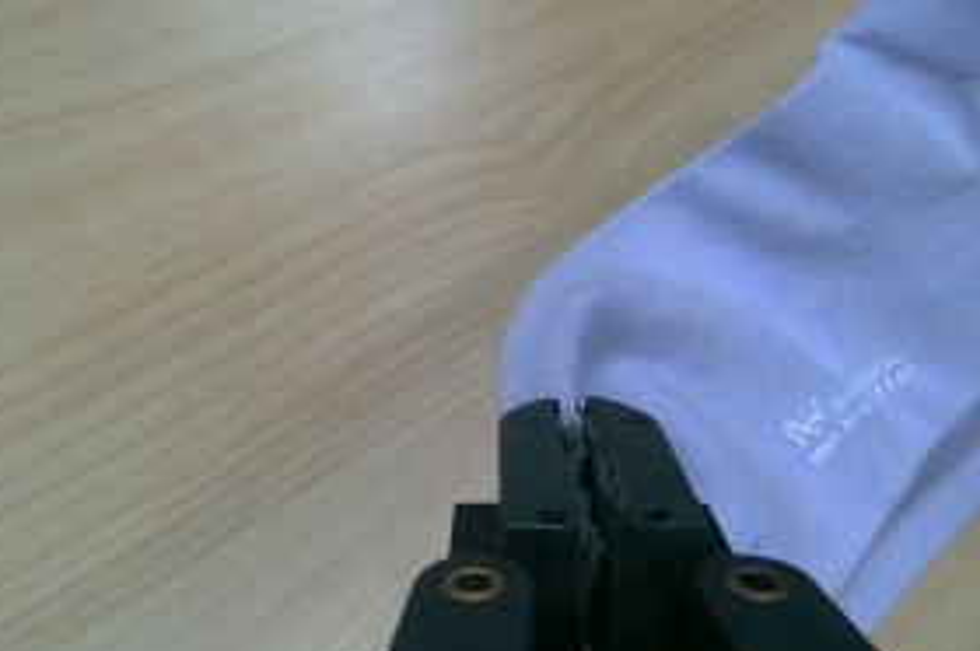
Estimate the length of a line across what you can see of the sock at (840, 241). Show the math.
True size ≈ 7.1 cm
Endpoints: (746, 131), (976, 400)
Size in pixels = √((976 − 746)² + (400 − 131)²) = 354 px
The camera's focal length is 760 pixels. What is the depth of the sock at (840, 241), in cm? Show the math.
Distance = focal length × true size ÷ size in pixels = 760 × 7.1 ÷ 354 = 15.2 cm
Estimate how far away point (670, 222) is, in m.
0.141
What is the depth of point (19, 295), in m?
0.213
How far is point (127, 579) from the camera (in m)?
0.177
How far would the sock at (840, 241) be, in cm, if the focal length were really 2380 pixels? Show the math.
Distance = focal length × true size ÷ size in pixels = 2380 × 7.1 ÷ 354 = 47.7 cm
